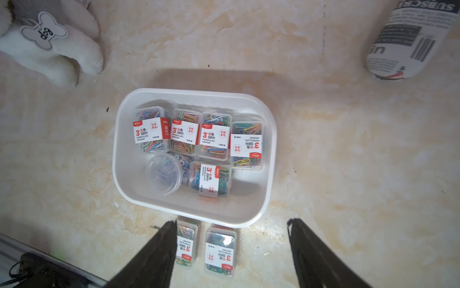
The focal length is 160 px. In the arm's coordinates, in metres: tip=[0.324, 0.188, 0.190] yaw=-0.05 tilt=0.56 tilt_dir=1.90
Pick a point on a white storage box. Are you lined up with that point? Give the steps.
White storage box: pixel (237, 217)
Spot straight below the gripper: (256, 180)
Offset right in the image ≈ -0.022 m
Offset up in the image ≈ -0.039 m
Image right, in the arm's axes = (cos(yaw), sin(yaw)) = (cos(-0.05), sin(-0.05)) = (0.999, -0.050)
Image up, in the arm's axes = (-sin(yaw), cos(yaw)) = (0.050, 0.999)
Move = offset right × image right + offset up × image up = -0.022 × (0.999, -0.050) + (-0.039) × (0.050, 0.999) = (-0.024, -0.038) m
Target = tip + move = (0.324, 0.188) + (-0.024, -0.038) = (0.300, 0.150) m
Length of the move = √((-0.024)² + (-0.038)²) = 0.045 m
Lined up (within 0.02 m)? 0.045 ≥ 0.02, so no
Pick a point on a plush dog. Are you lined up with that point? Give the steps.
Plush dog: pixel (77, 46)
Spot straight below the gripper: (256, 180)
Offset right in the image ≈ -0.317 m
Offset up in the image ≈ 0.219 m
Image right, in the arm's axes = (cos(yaw), sin(yaw)) = (cos(-0.05), sin(-0.05)) = (0.999, -0.050)
Image up, in the arm's axes = (-sin(yaw), cos(yaw)) = (0.050, 0.999)
Move = offset right × image right + offset up × image up = -0.317 × (0.999, -0.050) + 0.219 × (0.050, 0.999) = (-0.306, 0.235) m
Target = tip + move = (0.324, 0.188) + (-0.306, 0.235) = (0.018, 0.423) m
Length of the move = √((-0.306)² + 0.235²) = 0.386 m
Lined up (within 0.02 m)? 0.386 ≥ 0.02, so no
